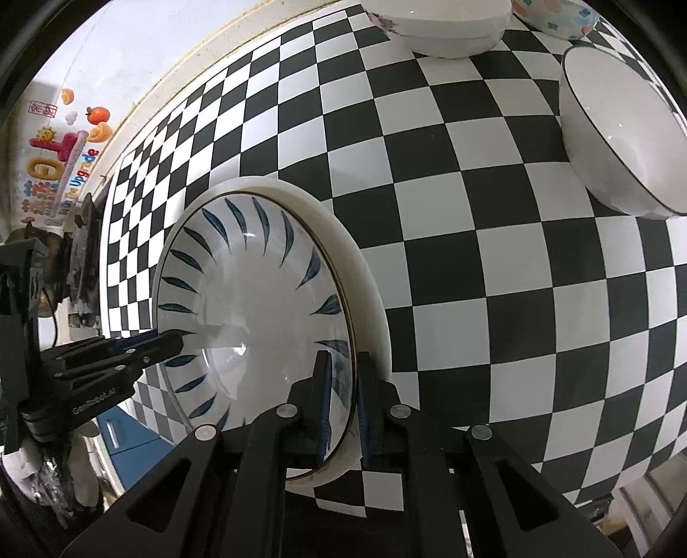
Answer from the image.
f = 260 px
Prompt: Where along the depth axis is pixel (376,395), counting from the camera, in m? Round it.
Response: 0.09 m.

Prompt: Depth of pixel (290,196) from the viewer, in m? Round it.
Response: 0.12 m.

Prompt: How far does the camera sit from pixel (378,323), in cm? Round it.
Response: 11 cm.

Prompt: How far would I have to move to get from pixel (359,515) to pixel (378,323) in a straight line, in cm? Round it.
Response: 17 cm.

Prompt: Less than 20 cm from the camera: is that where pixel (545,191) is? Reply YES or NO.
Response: YES.

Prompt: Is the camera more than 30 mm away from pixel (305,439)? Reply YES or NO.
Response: YES.

